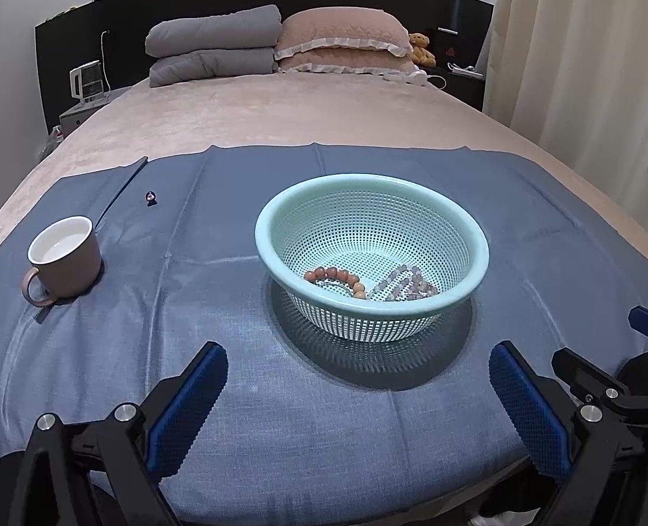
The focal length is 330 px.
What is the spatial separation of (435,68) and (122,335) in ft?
5.746

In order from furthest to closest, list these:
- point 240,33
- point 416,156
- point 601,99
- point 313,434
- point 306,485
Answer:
point 240,33 > point 601,99 > point 416,156 > point 313,434 > point 306,485

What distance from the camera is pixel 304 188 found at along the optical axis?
306 millimetres

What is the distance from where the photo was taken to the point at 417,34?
1.377 metres

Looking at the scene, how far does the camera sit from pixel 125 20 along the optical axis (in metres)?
1.081

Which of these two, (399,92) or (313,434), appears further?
(399,92)

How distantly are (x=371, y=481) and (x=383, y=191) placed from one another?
0.258 metres

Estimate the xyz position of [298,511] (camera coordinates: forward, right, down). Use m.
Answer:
(0.163, -0.021, 0.160)

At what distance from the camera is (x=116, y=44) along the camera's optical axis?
114.9 cm

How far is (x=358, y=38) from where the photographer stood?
1132 millimetres

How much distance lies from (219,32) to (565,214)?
4.369ft

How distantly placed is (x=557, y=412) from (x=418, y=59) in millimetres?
1785

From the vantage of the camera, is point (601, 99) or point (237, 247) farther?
point (601, 99)

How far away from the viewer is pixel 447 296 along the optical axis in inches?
8.31

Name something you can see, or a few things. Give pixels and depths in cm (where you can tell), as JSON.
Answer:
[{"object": "beige mug", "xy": [64, 257]}, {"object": "grey bead bracelet", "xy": [408, 285]}, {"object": "folded grey quilt", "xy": [212, 43], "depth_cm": 104.3}, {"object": "mint green mesh basket", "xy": [273, 247]}, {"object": "blue cloth", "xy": [304, 405], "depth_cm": 22.1}, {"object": "brown bead bracelet", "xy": [337, 277]}]

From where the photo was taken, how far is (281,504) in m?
0.165

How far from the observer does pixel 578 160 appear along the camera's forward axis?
93.6 cm

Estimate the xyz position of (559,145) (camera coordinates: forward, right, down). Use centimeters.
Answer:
(102.3, 97.4, -49.2)
